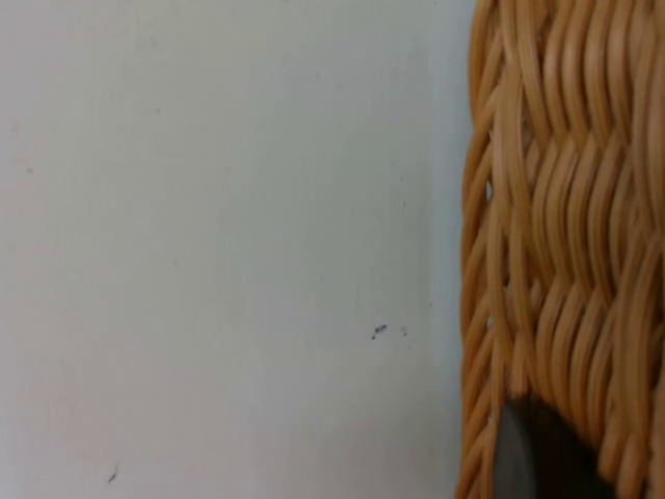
Prompt: Tell me which of the surface at (x=48, y=104) and the surface at (x=245, y=210) is more distant from the lens.
Response: In terms of distance to the camera, between the surface at (x=48, y=104) and the surface at (x=245, y=210) the larger belongs to the surface at (x=245, y=210).

Prompt: Depth ordering question: the surface at (x=206, y=432) in front of the surface at (x=68, y=239) relative to the camera?
Response: No

Prompt: What depth would a depth sensor at the camera report for the surface at (x=88, y=75)? Report lengths in millimetres.
Response: The surface at (x=88, y=75) sits 168 millimetres from the camera.

Prompt: From where this photo was taken, how far away is the surface at (x=55, y=49)? Report lengths in millimetres.
Response: The depth of the surface at (x=55, y=49) is 163 millimetres.

Prompt: I want to know how far the surface at (x=87, y=280) is from the camera. Report lengths in millimetres.
Response: Relative to the camera, the surface at (x=87, y=280) sits at a depth of 173 millimetres.

